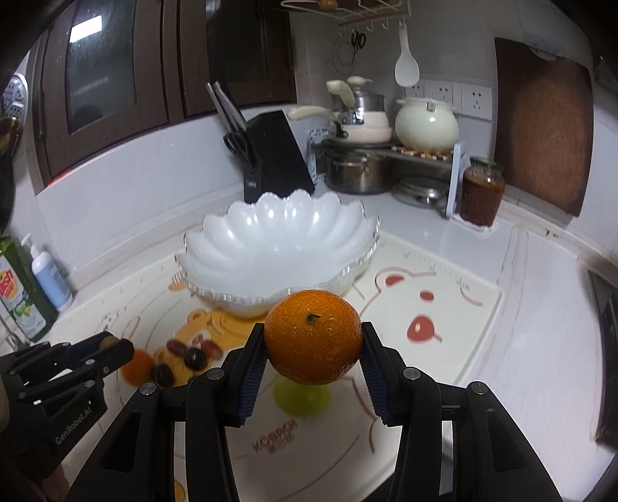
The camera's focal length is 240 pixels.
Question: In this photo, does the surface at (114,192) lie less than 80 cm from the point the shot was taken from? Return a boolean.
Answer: true

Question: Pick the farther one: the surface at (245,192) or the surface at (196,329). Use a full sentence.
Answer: Of the surface at (245,192) and the surface at (196,329), the camera is farther from the surface at (245,192).

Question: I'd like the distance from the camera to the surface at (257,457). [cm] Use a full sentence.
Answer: The distance from the camera to the surface at (257,457) is 14.8 cm.

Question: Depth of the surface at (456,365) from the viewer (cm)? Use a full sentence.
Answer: The camera depth at the surface at (456,365) is 19.9 cm.

